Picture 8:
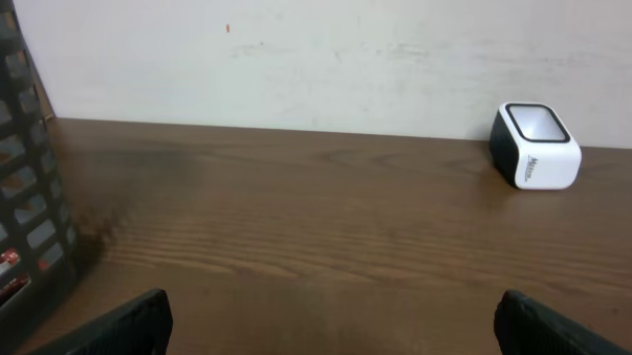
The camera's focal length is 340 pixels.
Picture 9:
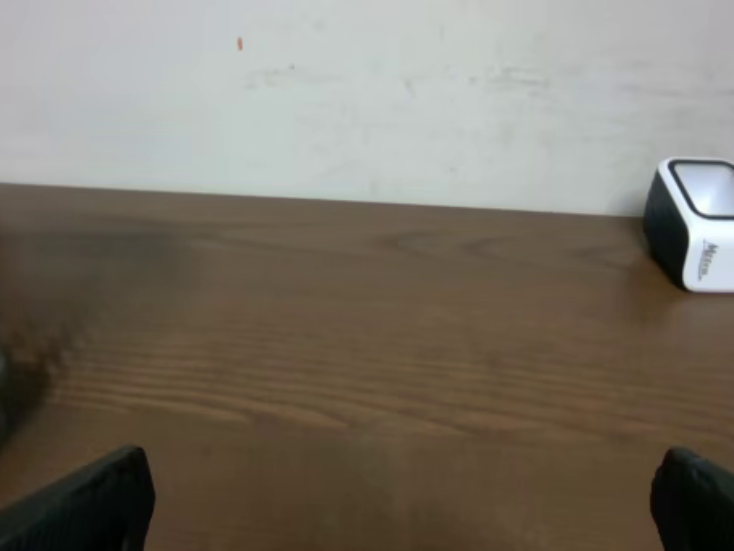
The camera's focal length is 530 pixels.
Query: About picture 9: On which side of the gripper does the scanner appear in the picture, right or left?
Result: right
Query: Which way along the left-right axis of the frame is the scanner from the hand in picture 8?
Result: right
